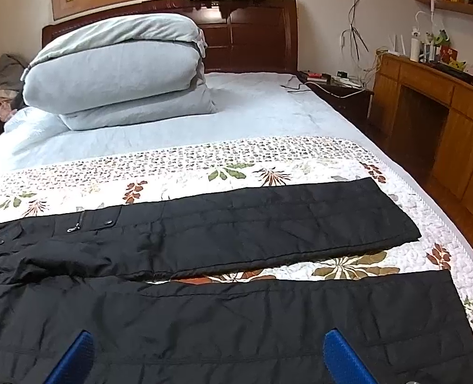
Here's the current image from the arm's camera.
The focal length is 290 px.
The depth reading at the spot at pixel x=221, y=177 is 65.8 centimeters.
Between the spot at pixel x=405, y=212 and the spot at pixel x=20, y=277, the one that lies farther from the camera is the spot at pixel x=405, y=212.
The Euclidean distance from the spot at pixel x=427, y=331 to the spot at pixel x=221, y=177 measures 51.6 centimeters.
